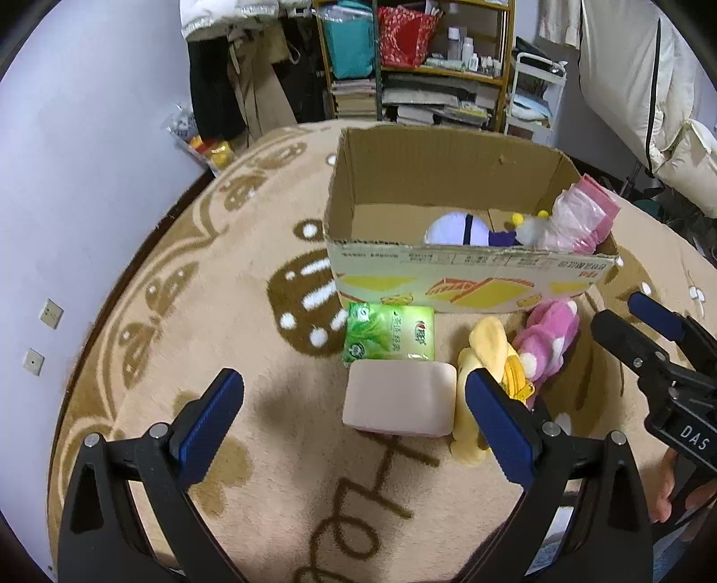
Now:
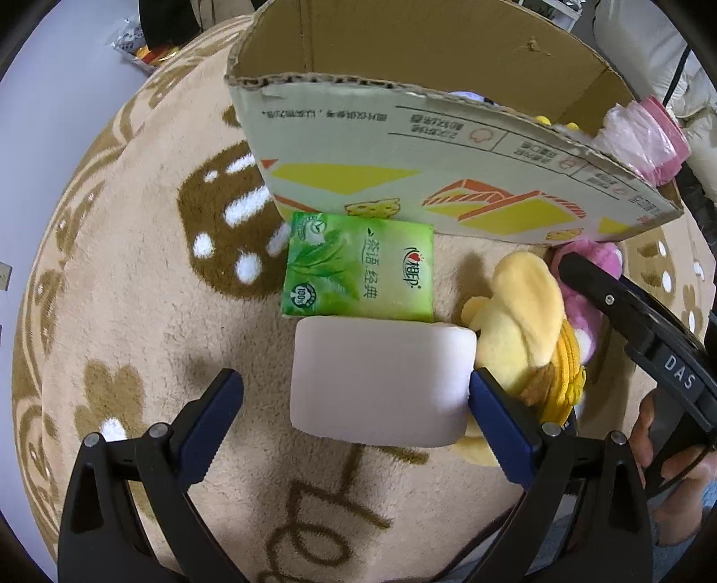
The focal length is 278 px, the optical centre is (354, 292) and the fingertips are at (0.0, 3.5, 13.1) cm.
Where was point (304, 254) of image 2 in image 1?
[357, 327]
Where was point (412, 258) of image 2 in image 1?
[420, 327]
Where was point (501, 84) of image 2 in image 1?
[484, 190]
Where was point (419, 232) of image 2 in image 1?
[425, 312]
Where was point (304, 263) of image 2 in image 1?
[357, 331]
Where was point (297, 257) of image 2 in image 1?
[353, 328]
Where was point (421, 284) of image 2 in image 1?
[426, 342]
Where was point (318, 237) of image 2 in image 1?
[365, 317]
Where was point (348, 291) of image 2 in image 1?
[383, 347]
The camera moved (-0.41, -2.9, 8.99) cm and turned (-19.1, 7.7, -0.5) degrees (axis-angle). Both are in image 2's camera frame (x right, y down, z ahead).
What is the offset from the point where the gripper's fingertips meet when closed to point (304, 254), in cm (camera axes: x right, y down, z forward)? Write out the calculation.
Same point in image 1: (357, 327)
Lens distortion: small
With the camera's turn undone = (357, 327) rotated by (19.1, -7.7, 0.5) degrees = (319, 233)
Shift in y = 233 - 254 = -21 px
Pixels from centre = 233 - 292 = -59 px
Depth = (focal length * move down - pixels from centre * move ahead) / shift = (278 * (-2.9) - (-59) * 8.99) / (-21) = (-806.2 - (-530.41)) / (-21) = -275.79 / (-21) = 13.1 cm
Right of the camera = (x - centre x) * depth / focal length = (304 - 354) * 13.1 / 278 = -2.4 cm
Down from the camera = (y - centre y) * depth / focal length = (254 - 292) * 13.1 / 278 = -1.8 cm
Offset = (right, down, depth) - fingertips = (-2.4, -1.8, 13.1) - (0.0, 3.5, 13.1) = (-2.4, -5.3, 0.0) cm
Between the fingers? no
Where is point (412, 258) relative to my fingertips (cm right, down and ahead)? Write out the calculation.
Same point in image 1: (420, 327)
Lens distortion: small
With the camera's turn undone = (420, 327) rotated by (19.1, -7.7, 0.5) degrees = (382, 234)
Shift in x = 382 - 412 = -30 px
Pixels from centre = 382 - 354 = 28 px
Depth = (focal length * move right - pixels from centre * move ahead) / shift = (278 * (-0.41) - 28 * 8.99) / (-30) = (-113.98 - 251.72) / (-30) = -365.7 / (-30) = 12.2 cm
Right of the camera = (x - centre x) * depth / focal length = (412 - 354) * 12.2 / 278 = 2.5 cm
Down from the camera = (y - centre y) * depth / focal length = (258 - 292) * 12.2 / 278 = -1.5 cm
Offset = (right, down, depth) - fingertips = (2.5, -1.5, 12.2) - (0.0, 3.5, 13.1) = (2.5, -5.0, -0.9) cm
Between the fingers? no
